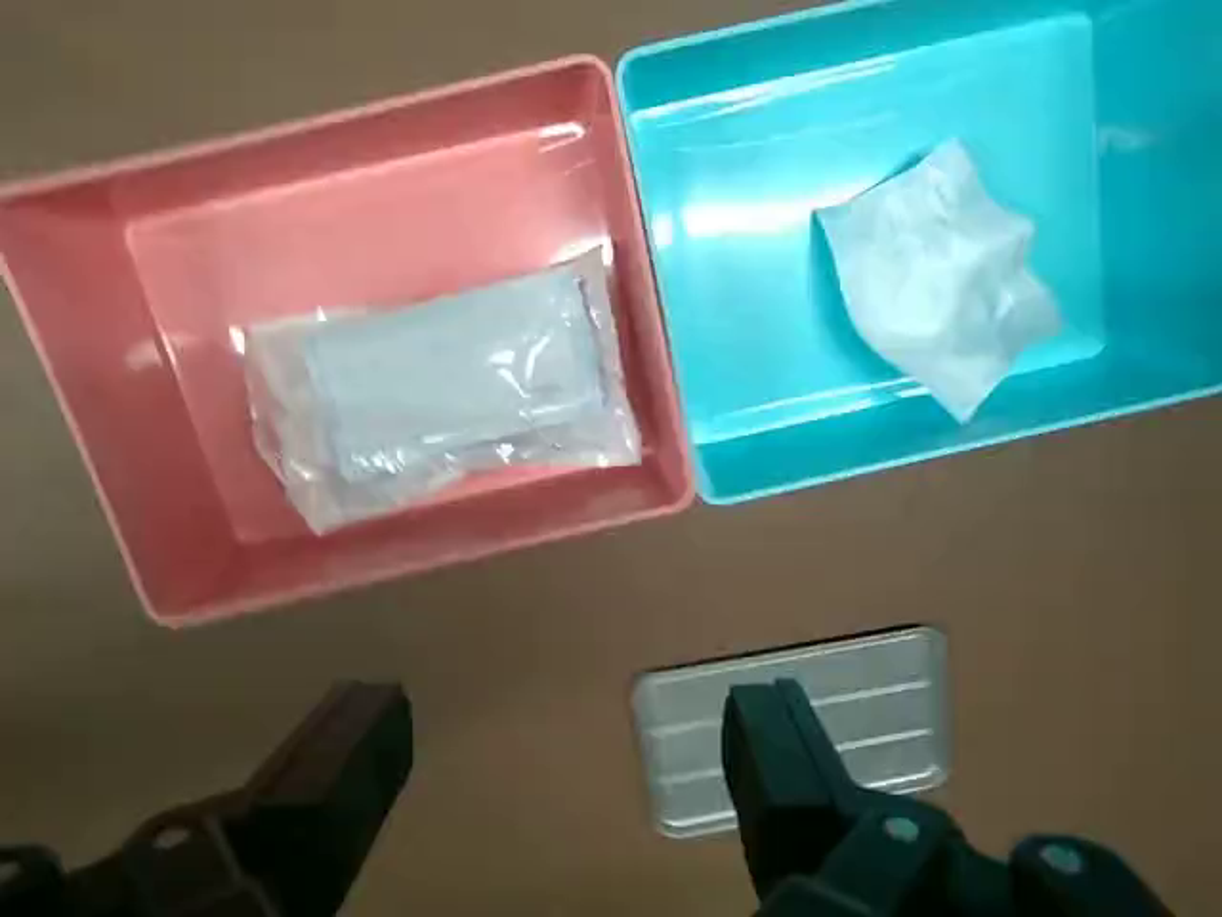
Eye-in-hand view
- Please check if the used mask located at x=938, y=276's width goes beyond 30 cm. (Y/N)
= N.
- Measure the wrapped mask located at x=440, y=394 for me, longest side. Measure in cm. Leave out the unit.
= 25.4
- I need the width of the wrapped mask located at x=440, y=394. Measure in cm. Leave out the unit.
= 11.6
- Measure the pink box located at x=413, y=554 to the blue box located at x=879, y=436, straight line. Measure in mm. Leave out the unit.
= 296
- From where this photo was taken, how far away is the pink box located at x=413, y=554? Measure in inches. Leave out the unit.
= 17.1
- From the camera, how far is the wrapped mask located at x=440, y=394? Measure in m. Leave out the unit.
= 0.463
